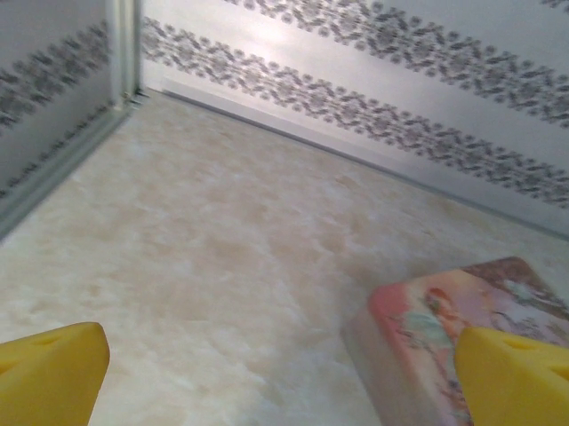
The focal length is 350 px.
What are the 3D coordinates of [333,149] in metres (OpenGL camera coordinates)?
(0.104, 0.125, -0.659)

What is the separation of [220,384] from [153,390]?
60 mm

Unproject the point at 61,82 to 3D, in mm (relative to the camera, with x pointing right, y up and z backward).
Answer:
(-301, 186, -480)

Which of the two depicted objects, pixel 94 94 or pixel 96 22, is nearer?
pixel 96 22

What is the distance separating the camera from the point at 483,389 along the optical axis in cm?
8.3

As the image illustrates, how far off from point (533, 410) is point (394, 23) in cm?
56.1

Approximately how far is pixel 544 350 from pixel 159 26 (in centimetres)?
65.1

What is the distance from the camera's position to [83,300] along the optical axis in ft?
1.117

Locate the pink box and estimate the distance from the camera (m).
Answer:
(418,323), 0.324 m

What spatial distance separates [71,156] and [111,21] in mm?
226

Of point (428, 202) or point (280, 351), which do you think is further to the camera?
point (428, 202)

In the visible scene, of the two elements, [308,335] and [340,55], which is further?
[340,55]

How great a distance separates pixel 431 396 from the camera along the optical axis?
0.279 meters

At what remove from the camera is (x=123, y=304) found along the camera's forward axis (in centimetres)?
34.8

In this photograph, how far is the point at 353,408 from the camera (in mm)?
341

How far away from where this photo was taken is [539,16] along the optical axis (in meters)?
0.475

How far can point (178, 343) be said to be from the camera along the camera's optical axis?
338mm

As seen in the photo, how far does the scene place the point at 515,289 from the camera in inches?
15.42
